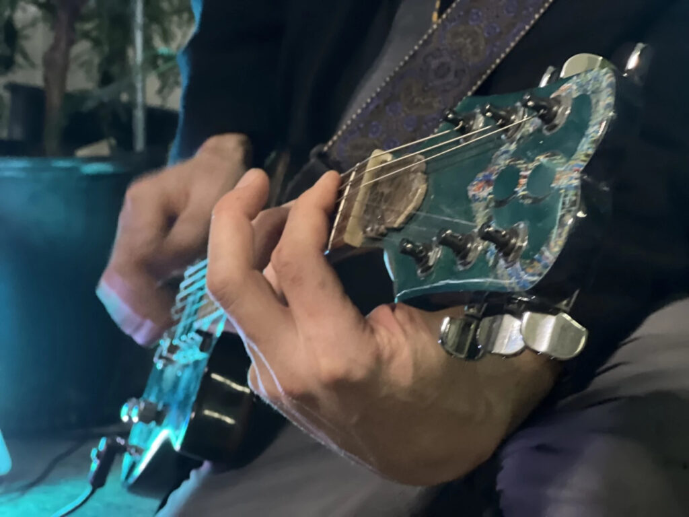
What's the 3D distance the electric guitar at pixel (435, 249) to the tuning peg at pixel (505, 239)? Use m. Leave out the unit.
0.071
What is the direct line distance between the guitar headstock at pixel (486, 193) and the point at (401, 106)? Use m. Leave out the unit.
0.291
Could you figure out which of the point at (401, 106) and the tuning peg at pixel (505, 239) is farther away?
point at (401, 106)
